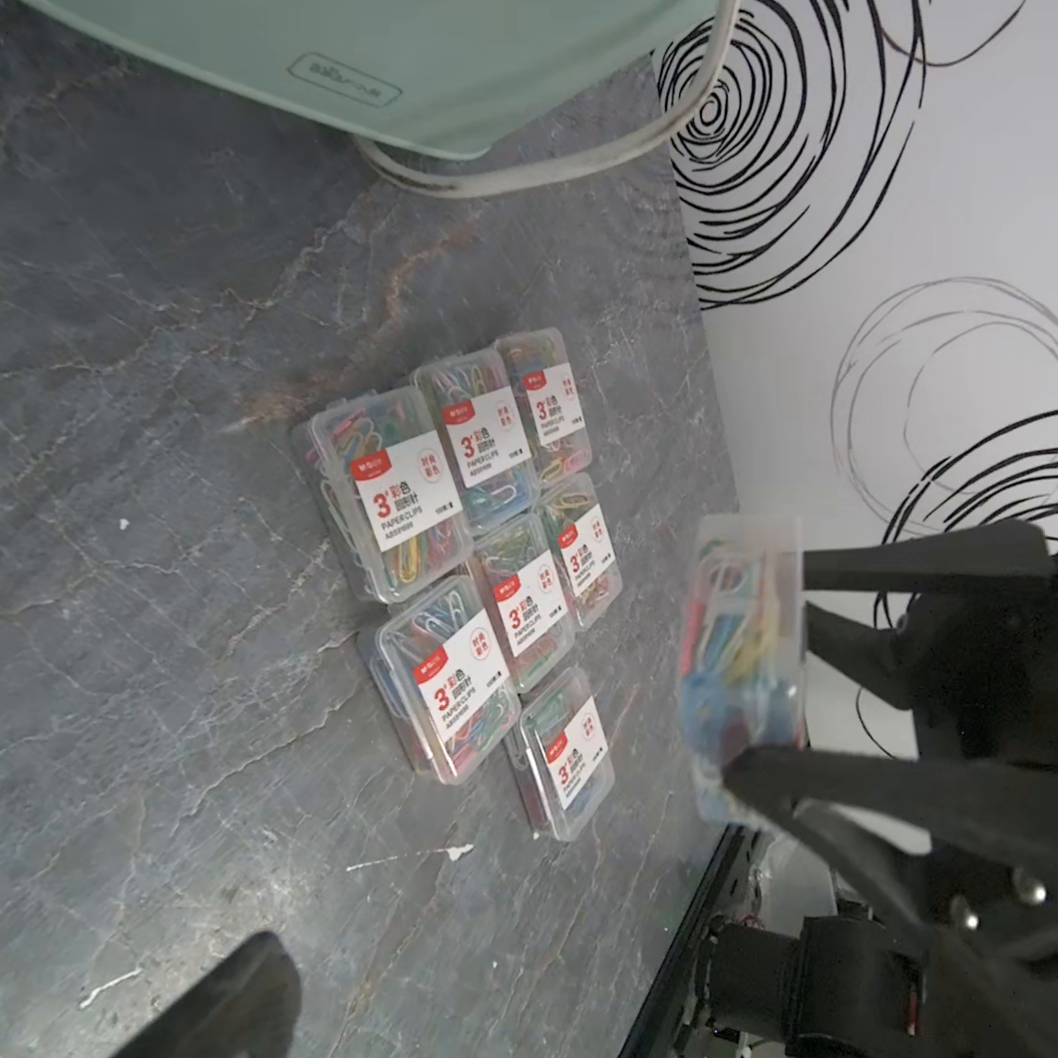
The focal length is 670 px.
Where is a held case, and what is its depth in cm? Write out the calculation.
Position in the image: (741, 639)
Edges: (679, 668), (804, 670)
Size in pixels = √((804 - 679)² + (670 - 668)²) = 125 px
True size ≈ 2.7 cm
Distance from the camera = focal length × true size / size in pixels = 670 × 2.7 / 125 = 14.5 cm
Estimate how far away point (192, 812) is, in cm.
21.0
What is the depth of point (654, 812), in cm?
44.9
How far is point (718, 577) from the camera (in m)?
0.155
